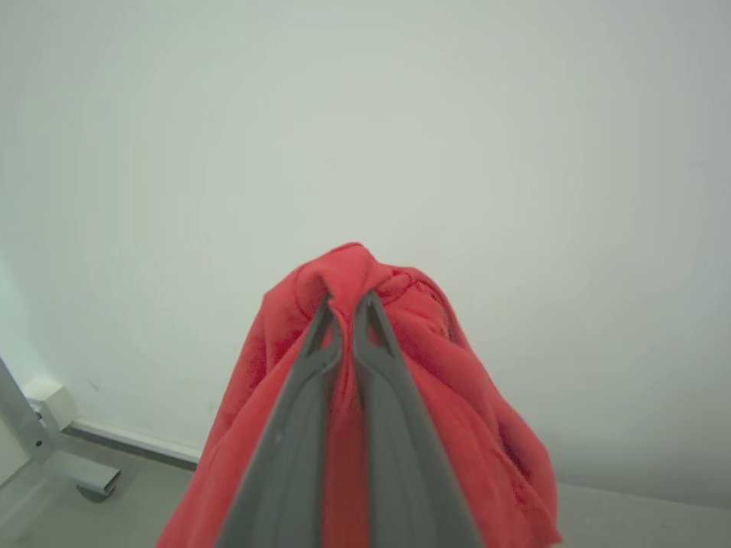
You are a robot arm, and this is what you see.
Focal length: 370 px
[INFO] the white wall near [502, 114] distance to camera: 34.5 cm
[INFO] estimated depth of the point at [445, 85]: 34.9 cm
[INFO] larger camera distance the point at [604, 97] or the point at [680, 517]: the point at [680, 517]
